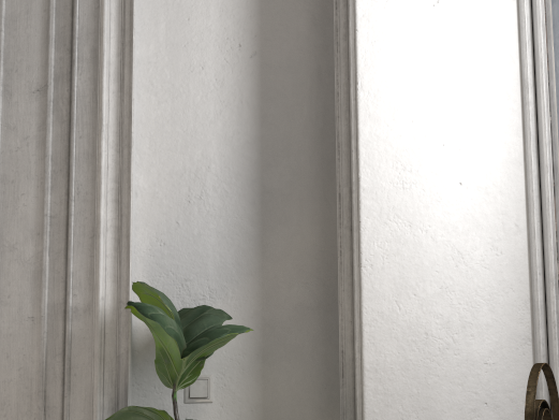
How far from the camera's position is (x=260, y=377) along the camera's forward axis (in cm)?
277

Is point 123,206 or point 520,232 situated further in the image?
point 123,206

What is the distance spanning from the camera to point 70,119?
2.97m

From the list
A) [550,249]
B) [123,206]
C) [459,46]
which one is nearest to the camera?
[550,249]

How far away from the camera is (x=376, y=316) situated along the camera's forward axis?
2452 millimetres

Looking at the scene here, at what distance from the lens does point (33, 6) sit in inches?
122

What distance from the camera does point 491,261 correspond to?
98.2 inches

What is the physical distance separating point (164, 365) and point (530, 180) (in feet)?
3.53

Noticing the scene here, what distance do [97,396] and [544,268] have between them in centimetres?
129

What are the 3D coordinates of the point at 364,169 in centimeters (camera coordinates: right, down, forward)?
(23, -11, 253)

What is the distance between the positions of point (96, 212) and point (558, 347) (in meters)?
1.37

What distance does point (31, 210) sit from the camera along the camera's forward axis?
2.96m

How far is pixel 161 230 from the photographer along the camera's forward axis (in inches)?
112

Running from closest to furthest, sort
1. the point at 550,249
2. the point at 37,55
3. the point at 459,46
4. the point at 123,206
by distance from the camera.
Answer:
the point at 550,249, the point at 459,46, the point at 123,206, the point at 37,55

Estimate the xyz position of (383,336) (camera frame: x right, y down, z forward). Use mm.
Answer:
(269, 328, 2442)

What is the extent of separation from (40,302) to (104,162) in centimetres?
46

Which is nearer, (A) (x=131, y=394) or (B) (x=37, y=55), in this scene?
(A) (x=131, y=394)

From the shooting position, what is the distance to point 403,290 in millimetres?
2470

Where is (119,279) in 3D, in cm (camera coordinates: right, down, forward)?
(-46, 20, 280)

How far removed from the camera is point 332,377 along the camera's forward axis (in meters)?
2.78

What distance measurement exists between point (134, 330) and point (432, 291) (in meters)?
0.88

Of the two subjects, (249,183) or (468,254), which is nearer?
(468,254)

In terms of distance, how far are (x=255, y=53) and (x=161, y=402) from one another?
1.09 m
